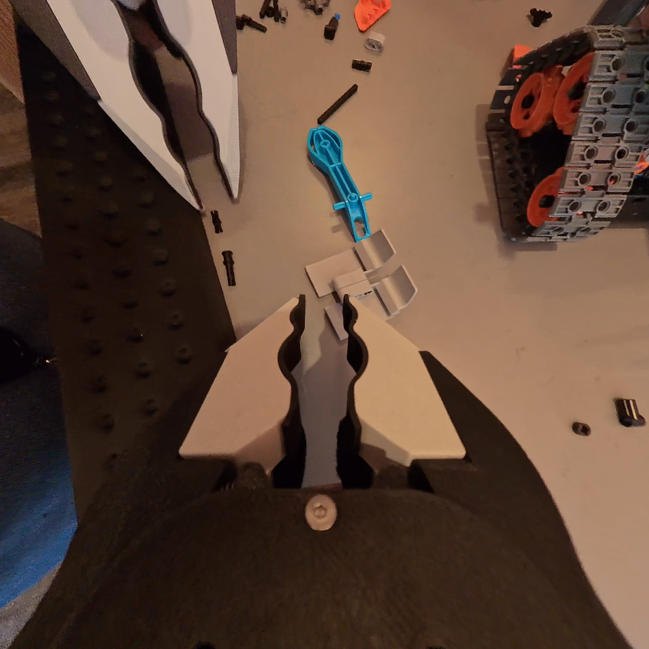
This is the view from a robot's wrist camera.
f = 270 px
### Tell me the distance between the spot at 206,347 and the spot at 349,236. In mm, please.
Close to 121 millimeters.

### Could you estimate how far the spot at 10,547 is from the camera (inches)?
6.2 inches or so.

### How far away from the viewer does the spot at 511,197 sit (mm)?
The camera is 197 millimeters from the spot at 511,197.

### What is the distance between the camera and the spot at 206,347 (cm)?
15.9 centimeters, roughly.

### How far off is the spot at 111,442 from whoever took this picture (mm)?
About 146 millimeters.

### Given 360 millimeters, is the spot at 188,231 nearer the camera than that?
yes

